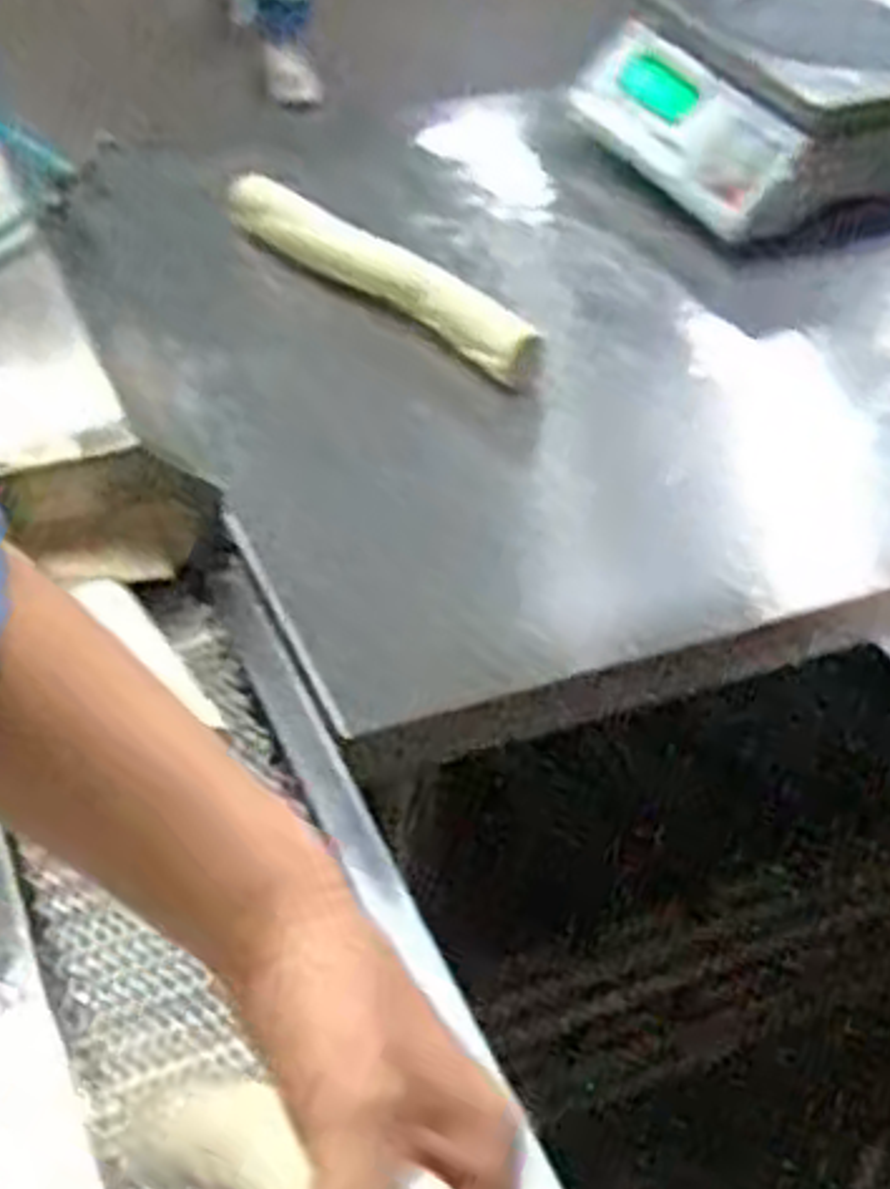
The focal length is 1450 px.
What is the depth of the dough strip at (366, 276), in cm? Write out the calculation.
Edges: (228, 185), (537, 365)
Physical size ≈ 28.3 cm
Size in pixels = √((537 - 228)² + (365 - 185)²) = 358 px
Distance from the camera = focal length × physical size / size in pixels = 1450 × 28.3 / 358 = 114.6 cm
